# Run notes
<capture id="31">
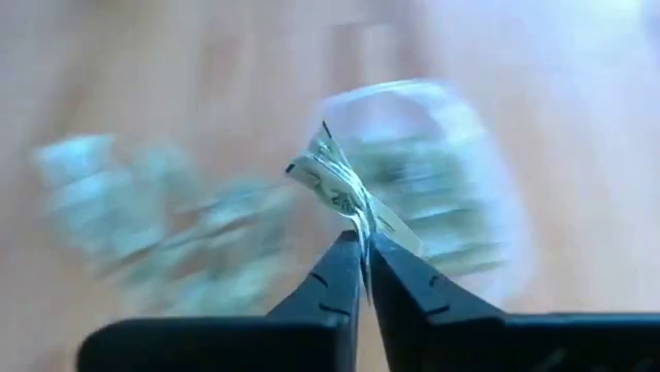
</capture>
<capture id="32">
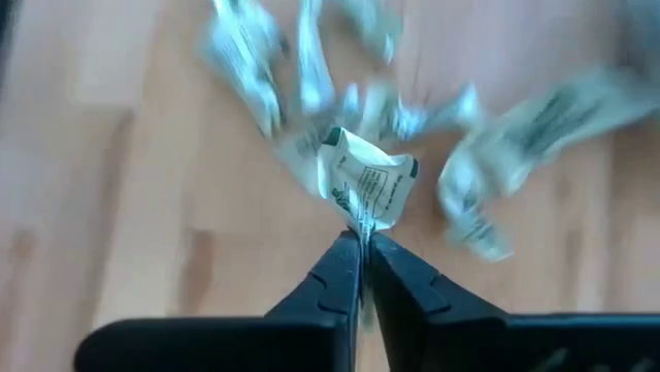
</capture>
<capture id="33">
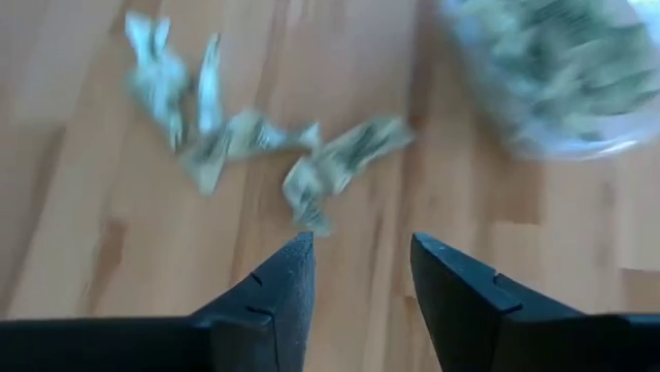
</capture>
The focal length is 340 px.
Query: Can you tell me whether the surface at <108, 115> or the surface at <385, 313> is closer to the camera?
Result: The surface at <385, 313>.
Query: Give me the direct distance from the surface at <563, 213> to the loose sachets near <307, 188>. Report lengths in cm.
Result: ~15.6 cm.
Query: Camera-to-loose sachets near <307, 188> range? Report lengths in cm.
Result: ~19.8 cm.
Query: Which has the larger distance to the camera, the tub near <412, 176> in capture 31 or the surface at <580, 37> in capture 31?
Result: The surface at <580, 37> in capture 31.
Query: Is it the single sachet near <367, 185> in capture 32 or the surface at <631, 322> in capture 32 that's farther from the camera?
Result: The single sachet near <367, 185> in capture 32.
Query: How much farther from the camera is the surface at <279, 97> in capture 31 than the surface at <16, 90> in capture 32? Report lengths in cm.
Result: 6.7 cm.
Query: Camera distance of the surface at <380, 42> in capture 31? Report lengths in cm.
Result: ~28.4 cm.
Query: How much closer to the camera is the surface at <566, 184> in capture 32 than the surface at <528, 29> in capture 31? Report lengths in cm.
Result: 16.4 cm.
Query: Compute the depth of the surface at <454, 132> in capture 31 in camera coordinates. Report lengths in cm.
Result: ~26.0 cm.
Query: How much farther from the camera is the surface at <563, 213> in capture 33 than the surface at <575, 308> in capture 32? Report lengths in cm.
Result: 7.2 cm.
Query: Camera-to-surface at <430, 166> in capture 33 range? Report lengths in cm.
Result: ~21.0 cm.
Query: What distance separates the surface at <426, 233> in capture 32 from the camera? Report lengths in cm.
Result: ~14.2 cm.
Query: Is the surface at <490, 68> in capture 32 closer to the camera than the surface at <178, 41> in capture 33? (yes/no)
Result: Yes.
